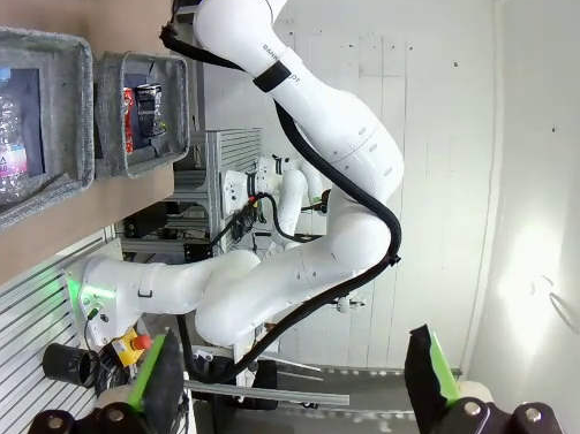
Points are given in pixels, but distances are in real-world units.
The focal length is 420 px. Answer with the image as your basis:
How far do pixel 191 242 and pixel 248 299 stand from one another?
1393 millimetres

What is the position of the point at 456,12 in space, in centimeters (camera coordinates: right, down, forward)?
(144.3, -177.3, 311.7)

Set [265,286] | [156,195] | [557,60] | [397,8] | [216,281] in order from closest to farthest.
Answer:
[265,286], [216,281], [156,195], [557,60], [397,8]

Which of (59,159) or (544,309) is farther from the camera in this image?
(544,309)

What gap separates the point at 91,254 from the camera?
0.912 m

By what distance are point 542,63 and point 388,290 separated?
2450 mm

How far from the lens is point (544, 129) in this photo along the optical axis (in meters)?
2.435

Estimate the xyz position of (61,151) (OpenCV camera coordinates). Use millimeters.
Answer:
(-343, -102, 562)

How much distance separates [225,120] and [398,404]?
3.107 metres

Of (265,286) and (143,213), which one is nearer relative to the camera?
(265,286)

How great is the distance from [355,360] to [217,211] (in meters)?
2.824

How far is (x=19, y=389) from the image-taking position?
0.633 m

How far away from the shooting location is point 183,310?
856mm

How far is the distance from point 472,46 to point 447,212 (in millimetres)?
1503

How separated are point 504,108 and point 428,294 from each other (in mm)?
1867

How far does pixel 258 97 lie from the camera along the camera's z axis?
356.4cm

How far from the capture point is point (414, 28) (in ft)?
10.567

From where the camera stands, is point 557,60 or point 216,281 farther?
point 557,60

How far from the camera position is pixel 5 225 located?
0.390 metres

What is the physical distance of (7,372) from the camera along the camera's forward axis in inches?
23.92

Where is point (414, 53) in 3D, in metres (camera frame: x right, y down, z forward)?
(1.068, -1.397, 3.280)

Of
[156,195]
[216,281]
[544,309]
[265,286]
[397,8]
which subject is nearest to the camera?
[265,286]

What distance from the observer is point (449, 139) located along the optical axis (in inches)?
135.35
